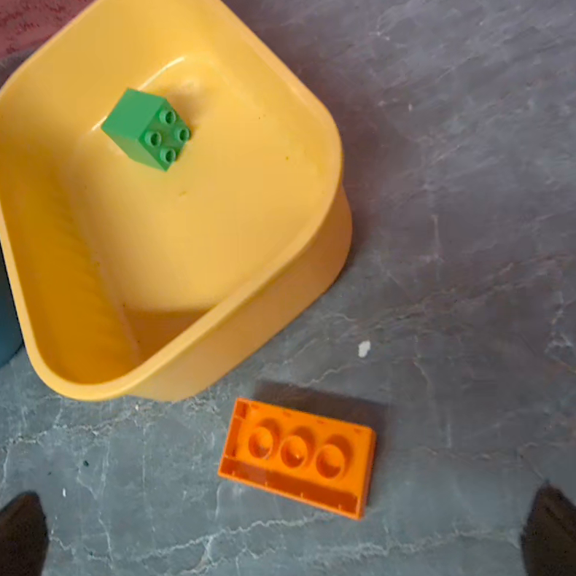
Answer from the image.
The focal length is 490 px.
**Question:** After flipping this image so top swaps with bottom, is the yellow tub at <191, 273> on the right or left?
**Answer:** Left

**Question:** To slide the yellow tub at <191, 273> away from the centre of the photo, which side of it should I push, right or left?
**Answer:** Right

